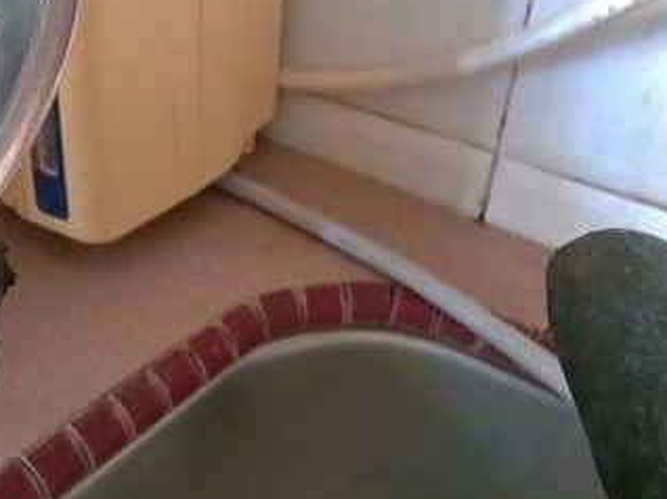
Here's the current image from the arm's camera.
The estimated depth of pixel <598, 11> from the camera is 345 mm.
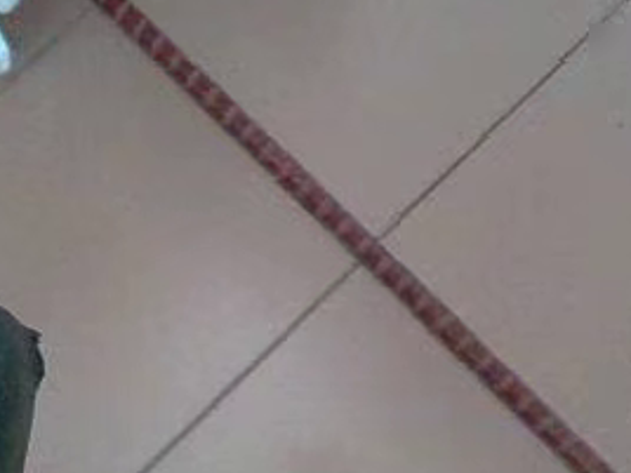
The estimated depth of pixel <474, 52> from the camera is 755 mm.
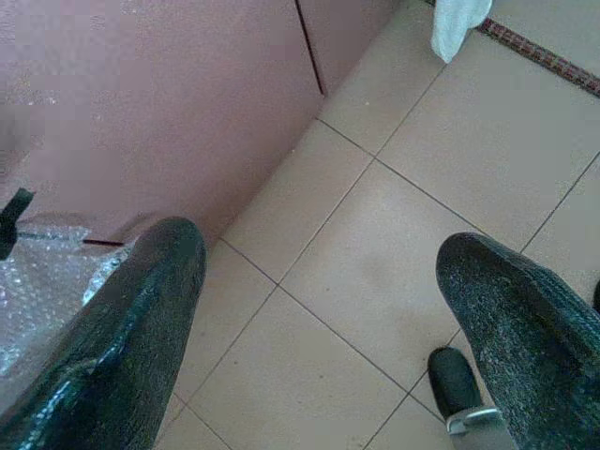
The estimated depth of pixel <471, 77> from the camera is 686 mm.
